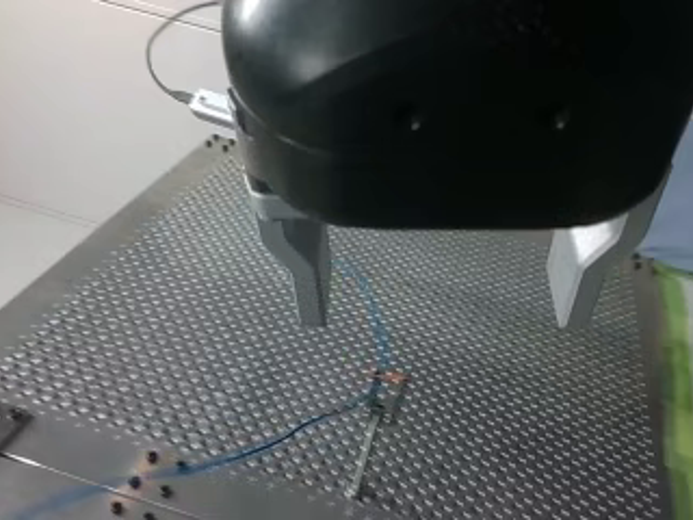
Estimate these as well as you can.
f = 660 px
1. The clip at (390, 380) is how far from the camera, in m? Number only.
0.77
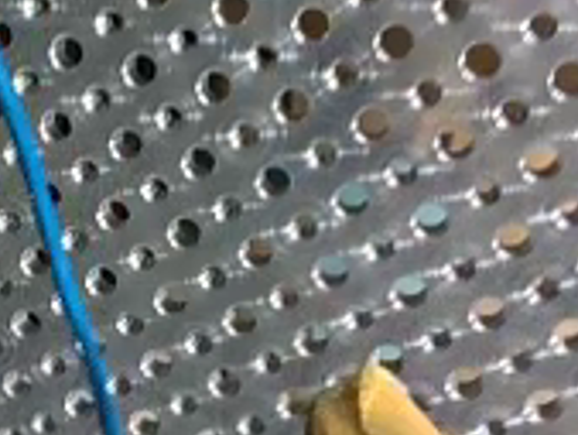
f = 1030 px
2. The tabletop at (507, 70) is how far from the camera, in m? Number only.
0.25
